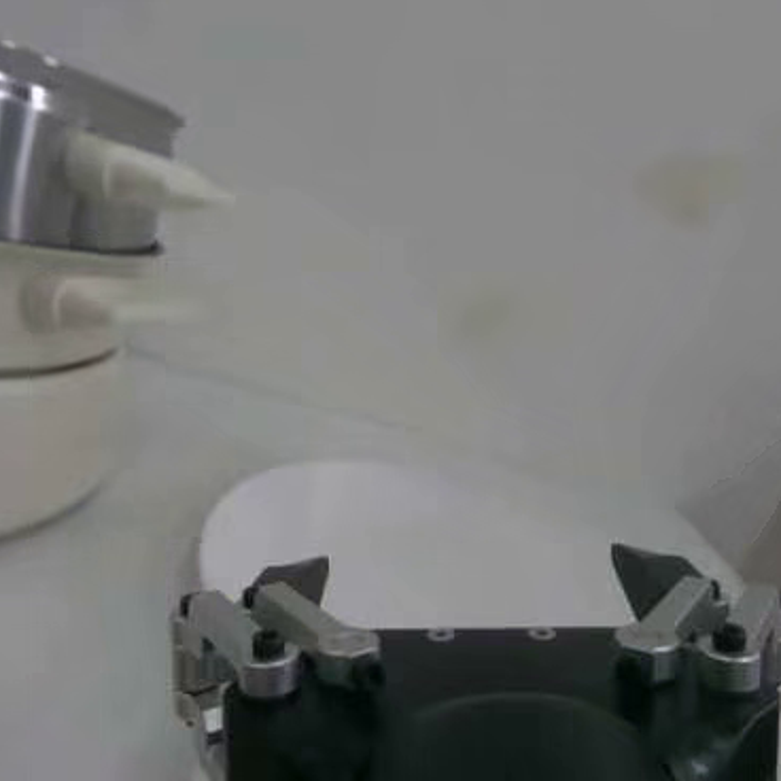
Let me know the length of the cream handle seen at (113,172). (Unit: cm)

7.9 cm

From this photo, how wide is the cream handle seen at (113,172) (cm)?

2.3 cm

